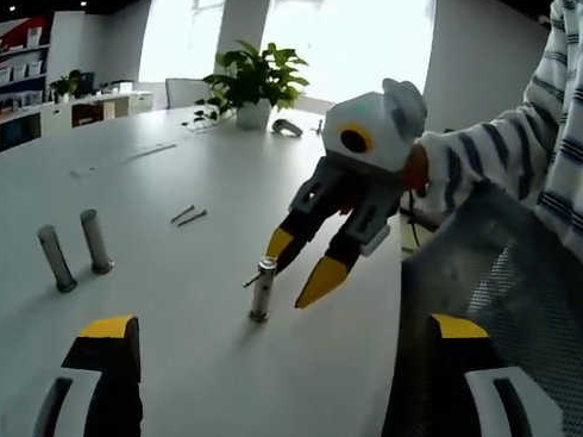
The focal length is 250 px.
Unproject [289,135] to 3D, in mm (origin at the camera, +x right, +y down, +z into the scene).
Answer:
(-5, -325, 951)

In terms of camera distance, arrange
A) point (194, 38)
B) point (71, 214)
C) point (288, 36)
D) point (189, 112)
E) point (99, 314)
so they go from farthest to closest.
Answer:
point (194, 38)
point (288, 36)
point (189, 112)
point (71, 214)
point (99, 314)

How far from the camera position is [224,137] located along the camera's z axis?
2.427 feet

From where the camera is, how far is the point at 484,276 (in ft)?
0.675

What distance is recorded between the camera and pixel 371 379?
16.9cm

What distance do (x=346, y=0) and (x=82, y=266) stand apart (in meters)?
2.894

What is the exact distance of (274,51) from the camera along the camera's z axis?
80.0 centimetres

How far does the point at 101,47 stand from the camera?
10.321ft

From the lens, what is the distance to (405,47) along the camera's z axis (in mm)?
1833

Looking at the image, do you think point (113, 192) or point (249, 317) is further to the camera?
point (113, 192)

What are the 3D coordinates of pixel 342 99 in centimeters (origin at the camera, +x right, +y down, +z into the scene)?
(52.2, -118.9, 230.6)

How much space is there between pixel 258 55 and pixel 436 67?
195.6 cm

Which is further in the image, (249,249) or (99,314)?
(249,249)

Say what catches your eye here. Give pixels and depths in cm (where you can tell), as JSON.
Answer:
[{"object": "striped sleeve", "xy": [508, 148]}, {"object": "potted plant", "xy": [258, 80], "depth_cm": 83.4}]

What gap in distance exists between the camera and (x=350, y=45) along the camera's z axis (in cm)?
203.5

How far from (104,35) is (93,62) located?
0.672 metres

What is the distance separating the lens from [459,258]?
0.241 metres

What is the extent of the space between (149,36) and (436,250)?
467.6 cm
